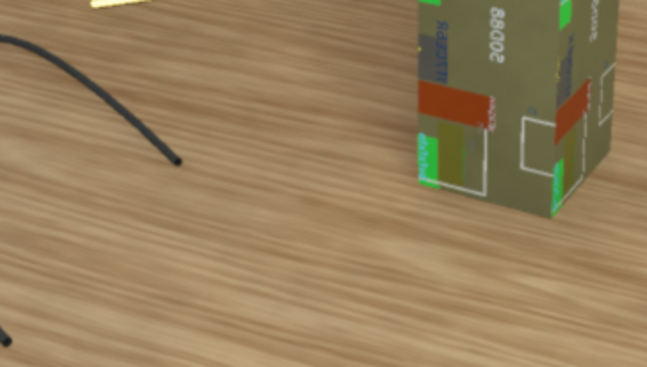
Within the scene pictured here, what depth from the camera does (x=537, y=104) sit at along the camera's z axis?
68.6 centimetres

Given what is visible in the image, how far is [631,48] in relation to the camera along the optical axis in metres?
0.858

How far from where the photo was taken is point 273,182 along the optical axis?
748 mm

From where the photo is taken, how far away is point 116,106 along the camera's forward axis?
810 mm

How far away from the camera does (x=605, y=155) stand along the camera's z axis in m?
0.756

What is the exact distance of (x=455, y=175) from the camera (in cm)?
72.7

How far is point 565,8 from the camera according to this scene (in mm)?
665

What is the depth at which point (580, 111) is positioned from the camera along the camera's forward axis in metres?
0.710

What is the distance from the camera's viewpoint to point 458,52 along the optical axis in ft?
2.282
